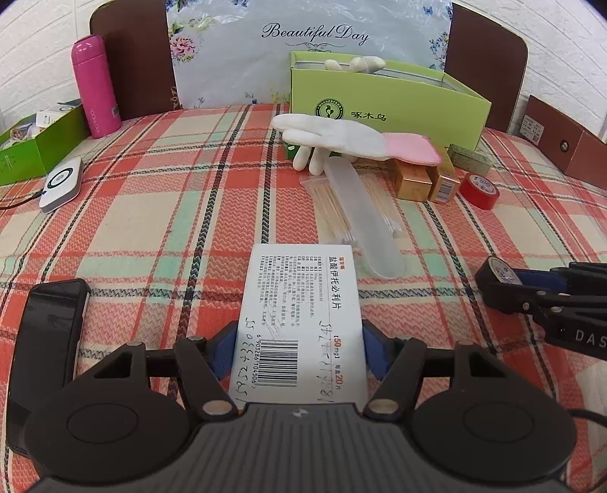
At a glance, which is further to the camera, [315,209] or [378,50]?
[378,50]

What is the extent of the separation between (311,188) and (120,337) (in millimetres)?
203

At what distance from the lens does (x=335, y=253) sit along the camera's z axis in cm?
17.2

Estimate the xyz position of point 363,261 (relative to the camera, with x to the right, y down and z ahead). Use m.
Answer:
(0.047, 0.003, 0.205)

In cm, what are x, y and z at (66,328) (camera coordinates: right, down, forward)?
(-16.4, 5.0, 14.4)

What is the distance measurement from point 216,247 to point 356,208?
0.387 ft

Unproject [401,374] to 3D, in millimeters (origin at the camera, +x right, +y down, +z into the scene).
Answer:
(30, 35, 74)

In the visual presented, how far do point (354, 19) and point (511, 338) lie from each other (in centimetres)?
48.3

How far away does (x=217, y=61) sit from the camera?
0.375 m

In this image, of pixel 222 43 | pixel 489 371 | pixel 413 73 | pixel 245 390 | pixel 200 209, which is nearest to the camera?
pixel 489 371

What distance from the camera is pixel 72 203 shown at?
243mm

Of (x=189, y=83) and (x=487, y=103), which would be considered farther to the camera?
(x=189, y=83)

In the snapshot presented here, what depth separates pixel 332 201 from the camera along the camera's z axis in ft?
0.804

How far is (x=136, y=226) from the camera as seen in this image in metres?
0.222

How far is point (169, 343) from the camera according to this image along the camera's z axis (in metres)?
0.154

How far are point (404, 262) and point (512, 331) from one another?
0.105m

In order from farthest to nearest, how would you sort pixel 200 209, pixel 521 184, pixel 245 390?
pixel 521 184 → pixel 200 209 → pixel 245 390

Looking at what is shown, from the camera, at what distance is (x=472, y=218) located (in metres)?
0.248

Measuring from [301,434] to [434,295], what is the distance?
166 mm

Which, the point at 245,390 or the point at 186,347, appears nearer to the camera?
the point at 186,347

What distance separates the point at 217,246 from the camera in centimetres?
21.2

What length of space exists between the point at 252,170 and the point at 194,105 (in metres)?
0.283

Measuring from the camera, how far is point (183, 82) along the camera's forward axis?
0.395 meters
